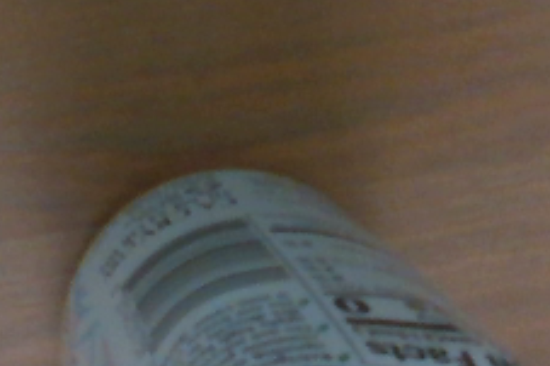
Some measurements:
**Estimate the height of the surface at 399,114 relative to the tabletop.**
About 0.0 cm.

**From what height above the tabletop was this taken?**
About 23.8 cm.

